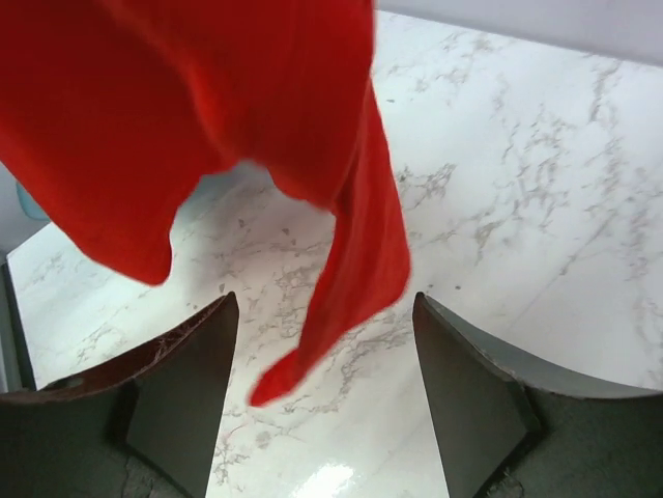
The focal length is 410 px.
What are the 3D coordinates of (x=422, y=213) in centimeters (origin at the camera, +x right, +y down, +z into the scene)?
(9.2, -3.7, 40.5)

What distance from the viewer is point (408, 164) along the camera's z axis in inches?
17.75

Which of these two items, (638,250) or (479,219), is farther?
(479,219)

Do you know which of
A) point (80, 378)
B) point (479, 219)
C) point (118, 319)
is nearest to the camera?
point (80, 378)

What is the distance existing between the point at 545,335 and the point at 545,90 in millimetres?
296

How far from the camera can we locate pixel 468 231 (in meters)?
0.376

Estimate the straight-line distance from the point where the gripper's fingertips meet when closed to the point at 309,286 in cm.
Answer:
24.8

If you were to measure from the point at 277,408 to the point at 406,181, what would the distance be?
26.2cm

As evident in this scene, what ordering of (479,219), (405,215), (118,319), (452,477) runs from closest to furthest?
(452,477) < (479,219) < (405,215) < (118,319)

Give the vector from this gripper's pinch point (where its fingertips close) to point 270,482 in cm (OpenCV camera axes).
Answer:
(-4.2, 15.4, 15.4)

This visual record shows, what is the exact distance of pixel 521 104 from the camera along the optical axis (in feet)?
1.477

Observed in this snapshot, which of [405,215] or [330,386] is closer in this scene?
[330,386]

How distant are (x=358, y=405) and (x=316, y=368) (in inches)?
1.93

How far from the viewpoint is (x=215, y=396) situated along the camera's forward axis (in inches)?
4.81

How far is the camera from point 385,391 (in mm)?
316

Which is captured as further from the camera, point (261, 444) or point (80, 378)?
point (261, 444)

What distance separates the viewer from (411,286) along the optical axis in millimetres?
361

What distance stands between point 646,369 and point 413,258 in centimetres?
18.8

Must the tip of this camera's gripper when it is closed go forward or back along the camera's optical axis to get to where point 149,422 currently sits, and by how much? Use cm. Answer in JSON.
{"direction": "back", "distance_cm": 7.1}

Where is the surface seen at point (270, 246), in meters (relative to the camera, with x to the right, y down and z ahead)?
(-0.064, -0.004, 0.442)

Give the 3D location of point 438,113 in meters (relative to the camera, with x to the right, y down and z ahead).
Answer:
(0.131, -0.163, 0.483)

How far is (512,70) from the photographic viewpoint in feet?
1.602

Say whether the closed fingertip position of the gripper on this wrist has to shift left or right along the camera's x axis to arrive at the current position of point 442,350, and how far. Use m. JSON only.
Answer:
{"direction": "right", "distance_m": 0.034}

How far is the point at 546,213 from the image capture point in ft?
1.187

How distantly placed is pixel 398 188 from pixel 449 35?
29.3 centimetres

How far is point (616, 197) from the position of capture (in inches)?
13.74

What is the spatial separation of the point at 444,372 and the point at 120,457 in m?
0.080
